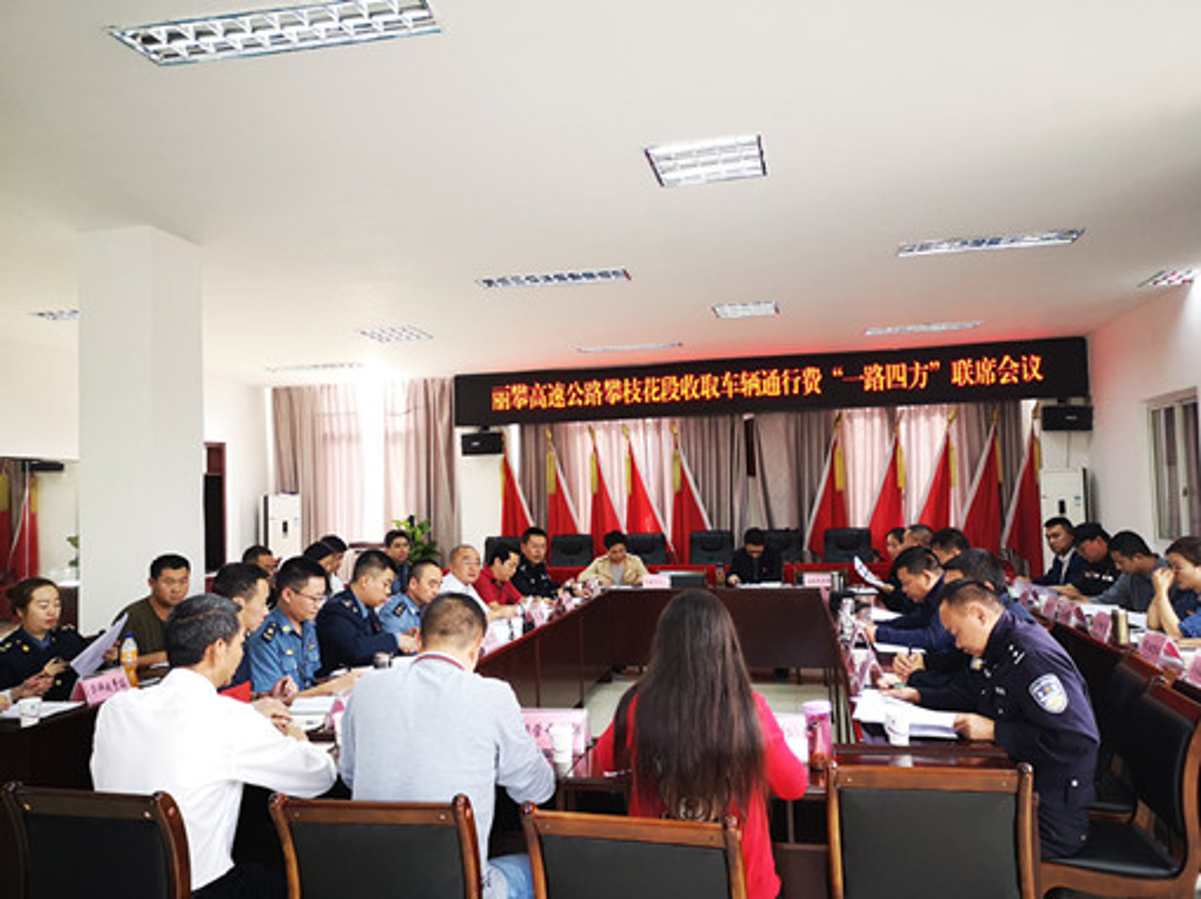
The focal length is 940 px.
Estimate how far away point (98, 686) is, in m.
3.558
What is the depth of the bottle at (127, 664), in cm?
372.3
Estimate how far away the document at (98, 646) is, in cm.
362.0
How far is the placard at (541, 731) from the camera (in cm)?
297.9
